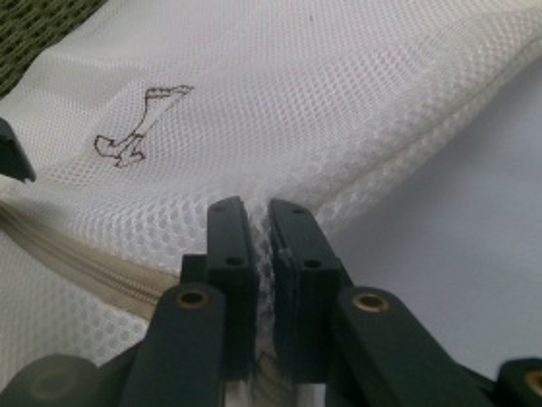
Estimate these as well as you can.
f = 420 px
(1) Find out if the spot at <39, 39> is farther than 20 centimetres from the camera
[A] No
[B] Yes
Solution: [B] Yes
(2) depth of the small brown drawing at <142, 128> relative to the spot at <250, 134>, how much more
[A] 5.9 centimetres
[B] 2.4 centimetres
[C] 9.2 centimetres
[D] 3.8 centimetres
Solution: [D] 3.8 centimetres
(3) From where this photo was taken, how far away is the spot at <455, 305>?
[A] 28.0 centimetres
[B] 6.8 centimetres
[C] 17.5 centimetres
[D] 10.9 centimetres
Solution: [C] 17.5 centimetres
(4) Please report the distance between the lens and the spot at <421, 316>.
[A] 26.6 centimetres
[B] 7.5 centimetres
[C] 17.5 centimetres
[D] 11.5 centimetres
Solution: [C] 17.5 centimetres
